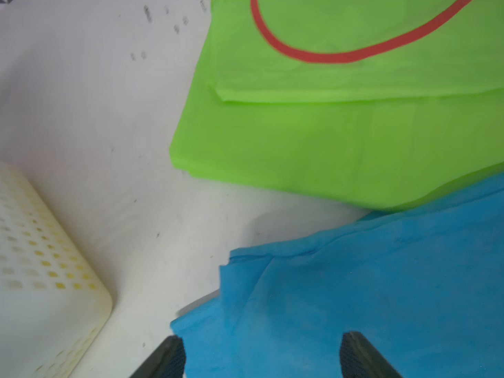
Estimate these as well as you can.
required lateral move for the folded blue raincoat @ (x=401, y=298)	Right.
required lateral move for the white lattice basket @ (x=25, y=251)	Left.
required lateral move for the folded green frog raincoat @ (x=365, y=137)	Right.
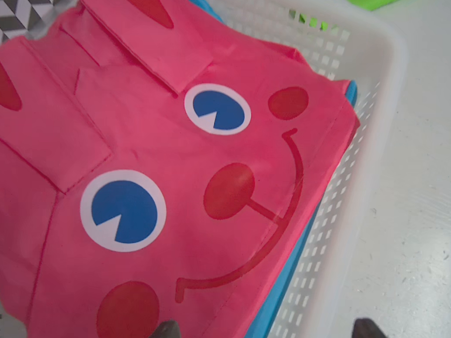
required lateral move for the pink rabbit-face folded raincoat	Left.
required lateral move for the white basket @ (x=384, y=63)	Right.
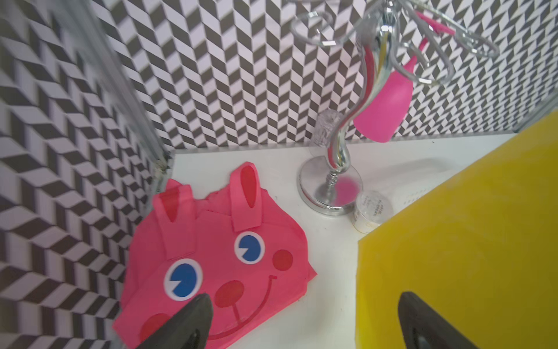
required lateral move for the chrome stand @ (x=332, y=186)	Right.
